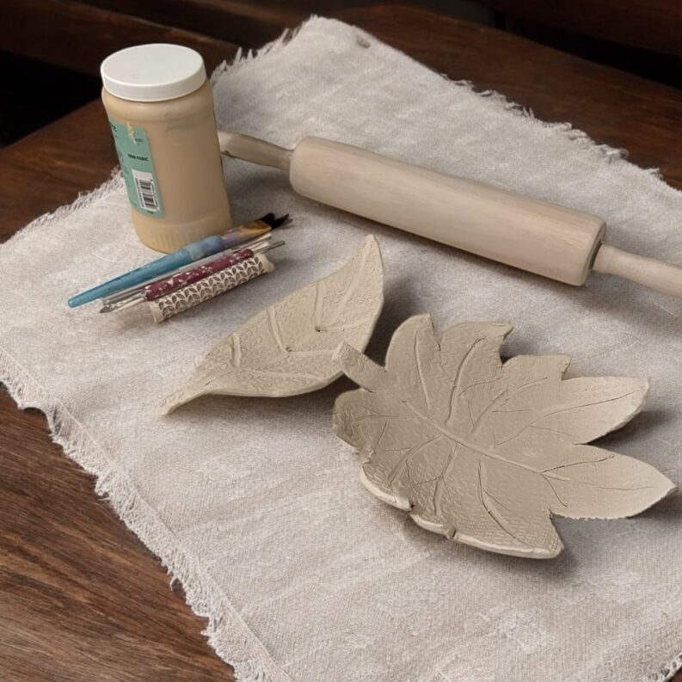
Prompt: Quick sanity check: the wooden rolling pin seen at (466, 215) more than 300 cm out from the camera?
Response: No

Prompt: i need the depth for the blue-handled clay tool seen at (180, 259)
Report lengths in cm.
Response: 113.3 cm

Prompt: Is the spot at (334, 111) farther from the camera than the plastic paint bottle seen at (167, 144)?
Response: Yes

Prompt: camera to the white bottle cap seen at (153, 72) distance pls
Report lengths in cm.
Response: 108.3 cm

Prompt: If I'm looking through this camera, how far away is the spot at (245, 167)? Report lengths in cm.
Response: 127.5 cm

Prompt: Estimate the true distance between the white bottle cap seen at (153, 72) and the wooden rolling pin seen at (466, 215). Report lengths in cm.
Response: 24.6 cm

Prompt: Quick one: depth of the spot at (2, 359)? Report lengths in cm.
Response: 107.8 cm

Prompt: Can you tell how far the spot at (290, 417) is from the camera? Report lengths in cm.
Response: 103.3 cm

